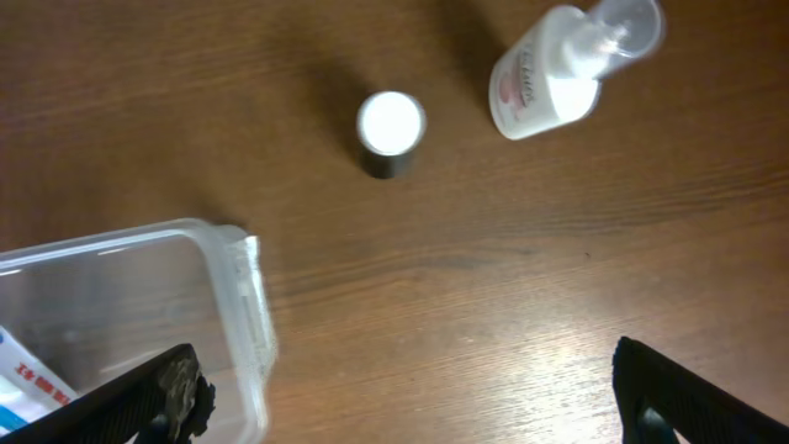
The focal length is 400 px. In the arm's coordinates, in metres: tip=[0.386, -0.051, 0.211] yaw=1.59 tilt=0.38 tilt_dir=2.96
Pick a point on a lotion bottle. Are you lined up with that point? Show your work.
Lotion bottle: at (580, 45)
Where the gripper would land: (368, 250)
Offset right in the picture ≈ 0.100 m
Offset up in the picture ≈ 0.116 m
Picture right, in the arm's axes = (cos(yaw), sin(yaw)) = (cos(1.59), sin(1.59)) = (-0.019, 1.000)
Picture up, in the arm's axes = (-sin(yaw), cos(yaw)) = (-1.000, -0.019)
Move = offset right · picture right + offset up · picture up = 0.100 · (-0.019, 1.000) + 0.116 · (-1.000, -0.019) = (-0.118, 0.098) m
Target = tip + move = (0.386, -0.051) + (-0.118, 0.098) = (0.268, 0.047) m
Length of the move = √((-0.118)² + 0.098²) = 0.153 m
Lined up (within 0.02 m)? 0.153 ≥ 0.02, so no
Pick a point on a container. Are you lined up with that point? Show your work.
Container: at (125, 294)
Where the gripper would land: (368, 250)
Offset right in the picture ≈ -0.186 m
Offset up in the picture ≈ -0.033 m
Picture right, in the arm's axes = (cos(yaw), sin(yaw)) = (cos(1.59), sin(1.59)) = (-0.019, 1.000)
Picture up, in the arm's axes = (-sin(yaw), cos(yaw)) = (-1.000, -0.019)
Move = offset right · picture right + offset up · picture up = -0.186 · (-0.019, 1.000) + (-0.033) · (-1.000, -0.019) = (0.037, -0.185) m
Target = tip + move = (0.386, -0.051) + (0.037, -0.185) = (0.423, -0.236) m
Length of the move = √(0.037² + (-0.185)²) = 0.189 m
Lined up (within 0.02 m)? 0.189 ≥ 0.02, so no
